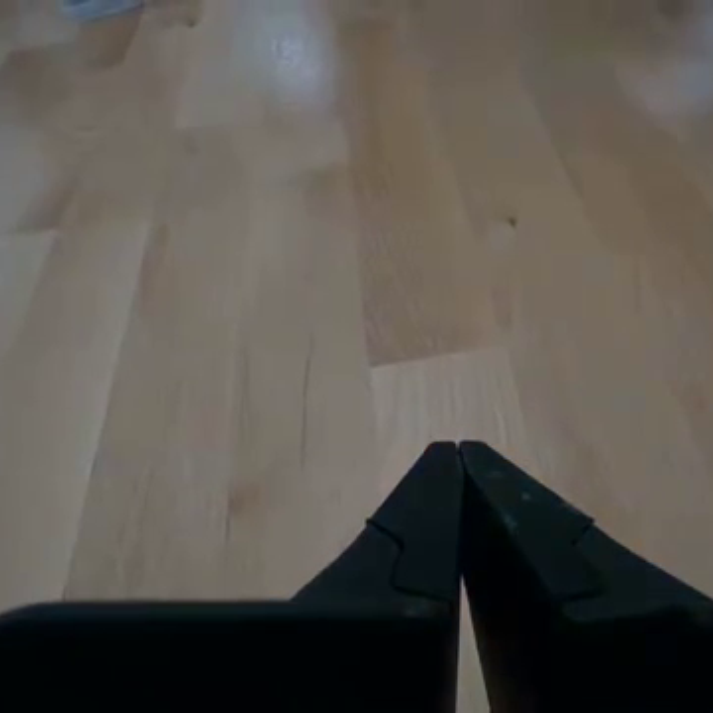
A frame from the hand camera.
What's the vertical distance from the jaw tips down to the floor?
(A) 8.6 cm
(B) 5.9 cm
(B)
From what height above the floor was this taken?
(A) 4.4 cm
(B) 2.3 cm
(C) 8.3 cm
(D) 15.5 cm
(D)
